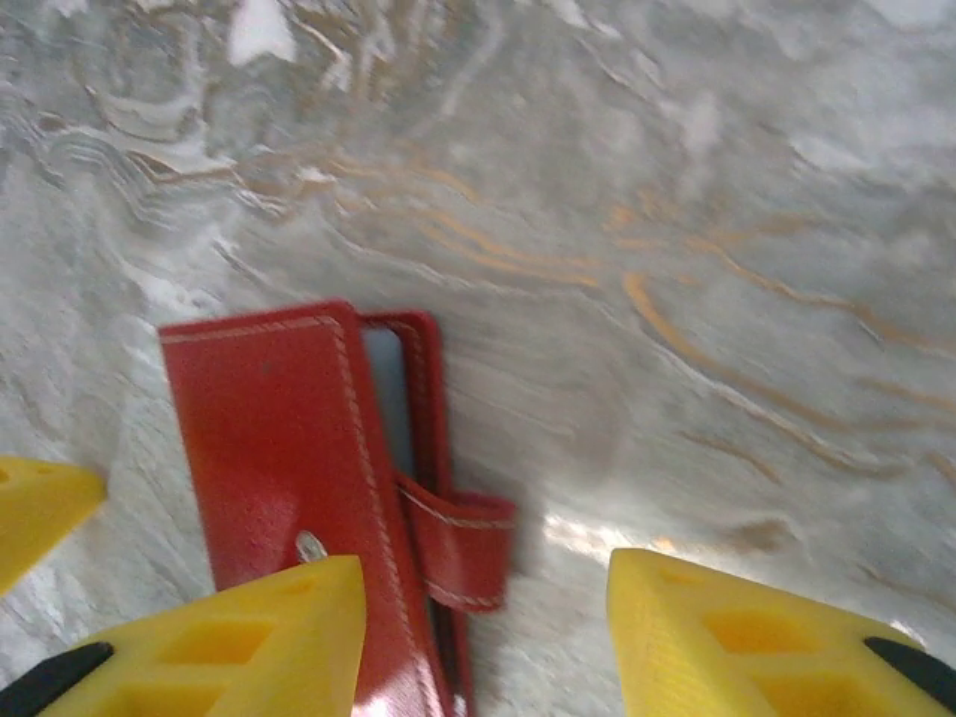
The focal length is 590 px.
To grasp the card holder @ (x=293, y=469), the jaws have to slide left.
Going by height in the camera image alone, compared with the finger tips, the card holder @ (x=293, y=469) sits higher.
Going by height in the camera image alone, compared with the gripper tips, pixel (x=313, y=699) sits lower.
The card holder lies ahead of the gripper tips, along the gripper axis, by 32 mm.
